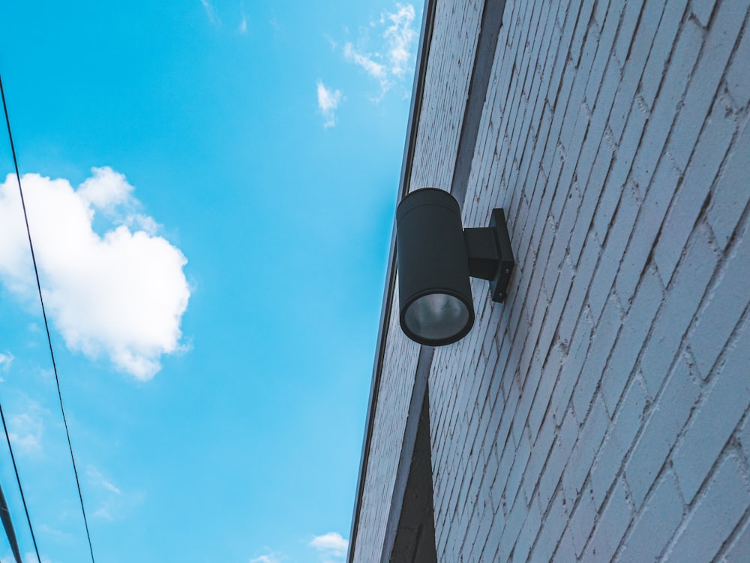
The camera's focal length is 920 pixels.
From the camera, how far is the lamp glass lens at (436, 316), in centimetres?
That's 152.2 cm.
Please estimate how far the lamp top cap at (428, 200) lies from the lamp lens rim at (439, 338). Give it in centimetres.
Looks like 25.5 cm.
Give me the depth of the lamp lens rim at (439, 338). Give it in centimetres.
The depth is 153.1 cm.
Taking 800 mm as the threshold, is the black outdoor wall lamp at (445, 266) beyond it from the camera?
Yes.
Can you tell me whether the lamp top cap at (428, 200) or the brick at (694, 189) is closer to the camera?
Looks like the brick.
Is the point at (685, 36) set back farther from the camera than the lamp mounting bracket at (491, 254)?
No.
